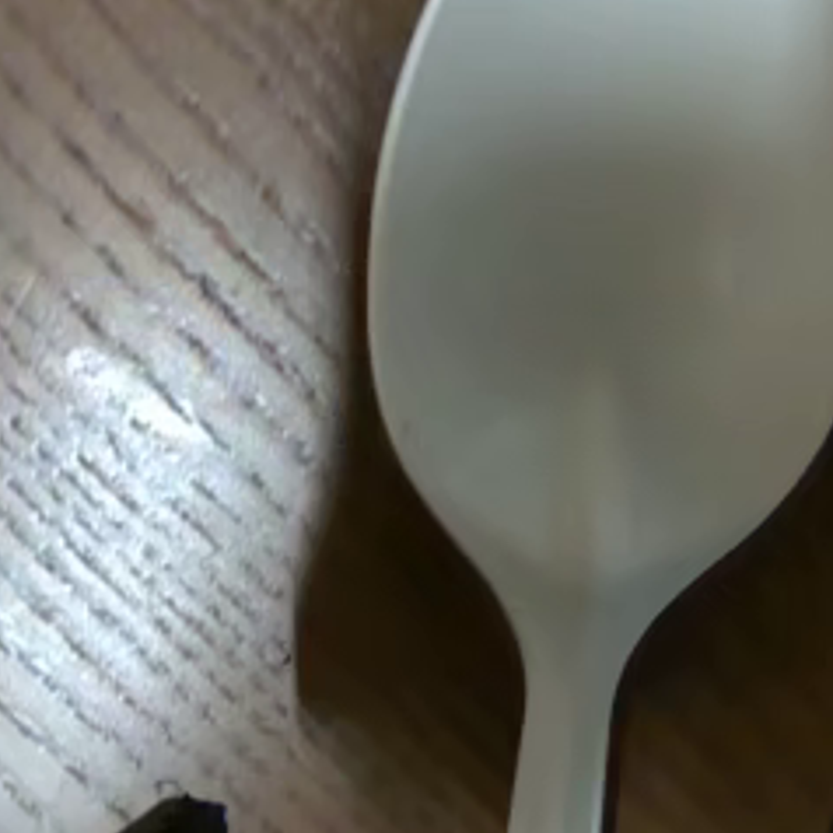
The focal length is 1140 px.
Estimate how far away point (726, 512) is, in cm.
10.1
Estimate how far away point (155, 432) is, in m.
0.101
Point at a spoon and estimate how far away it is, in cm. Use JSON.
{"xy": [635, 138], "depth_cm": 8.4}
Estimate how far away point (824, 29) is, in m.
0.079
